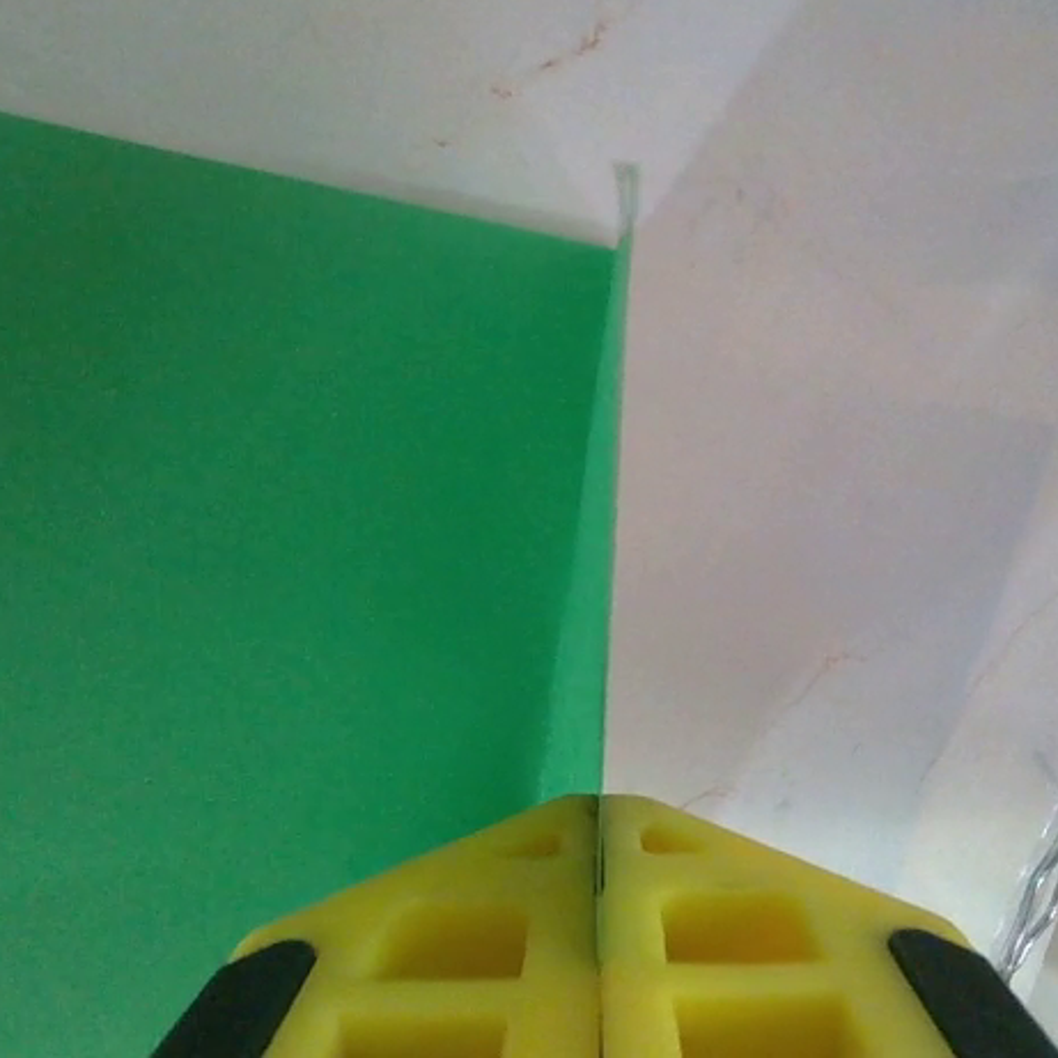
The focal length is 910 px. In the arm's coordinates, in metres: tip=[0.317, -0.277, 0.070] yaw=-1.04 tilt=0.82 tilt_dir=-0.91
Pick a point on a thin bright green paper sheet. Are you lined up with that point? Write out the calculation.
Thin bright green paper sheet: pixel (242, 450)
Going straight down, the gripper lands at: (341, 675)
Gap right in the image ≈ -0.010 m
Gap up in the image ≈ 0.035 m
Image right, in the arm's axes = (cos(yaw), sin(yaw)) = (cos(-1.04), sin(-1.04)) = (0.506, -0.862)
Image up, in the arm's axes = (-sin(yaw), cos(yaw)) = (0.862, 0.506)
Move = gap right × image right + gap up × image up = -0.010 × (0.506, -0.862) + 0.035 × (0.862, 0.506) = (0.025, 0.026) m
Target = tip + move = (0.317, -0.277) + (0.025, 0.026) = (0.342, -0.251) m
Distance to move = √(0.025² + 0.026²) = 0.036 m
Lined up (within 0.02 m)? 0.036 ≥ 0.02, so no
